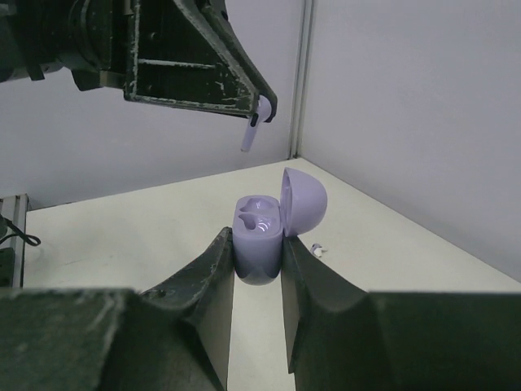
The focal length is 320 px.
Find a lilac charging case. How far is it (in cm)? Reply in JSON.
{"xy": [263, 220], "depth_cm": 12.9}
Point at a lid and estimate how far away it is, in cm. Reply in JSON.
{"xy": [303, 195], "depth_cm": 12.2}
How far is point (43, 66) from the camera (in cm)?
26.0
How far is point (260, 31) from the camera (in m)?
0.798
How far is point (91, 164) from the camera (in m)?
0.736
